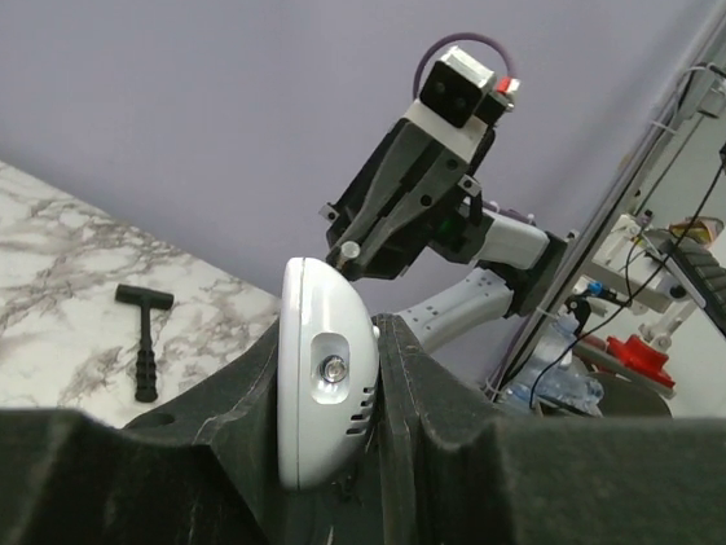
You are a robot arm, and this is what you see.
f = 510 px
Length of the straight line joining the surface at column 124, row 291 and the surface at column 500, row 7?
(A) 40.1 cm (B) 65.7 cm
B
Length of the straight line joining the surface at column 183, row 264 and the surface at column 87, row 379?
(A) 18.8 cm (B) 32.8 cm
B
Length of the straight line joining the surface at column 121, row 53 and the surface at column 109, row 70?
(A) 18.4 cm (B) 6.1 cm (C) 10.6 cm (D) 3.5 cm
D
